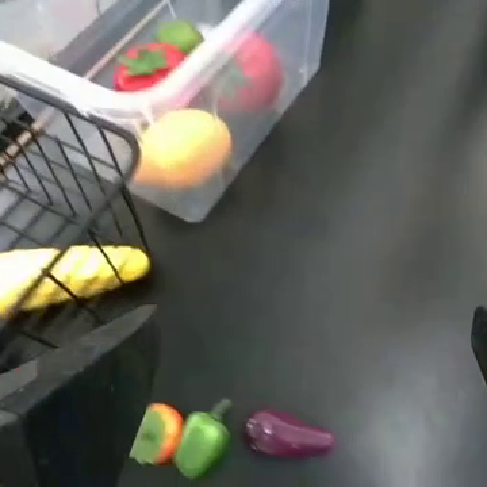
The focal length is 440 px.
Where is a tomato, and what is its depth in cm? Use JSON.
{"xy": [250, 87], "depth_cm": 30.9}
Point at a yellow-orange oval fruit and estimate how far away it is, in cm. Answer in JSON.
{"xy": [184, 141], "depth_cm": 27.1}
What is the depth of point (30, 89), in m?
0.228
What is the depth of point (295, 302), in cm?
31.8
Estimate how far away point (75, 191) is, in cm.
36.5
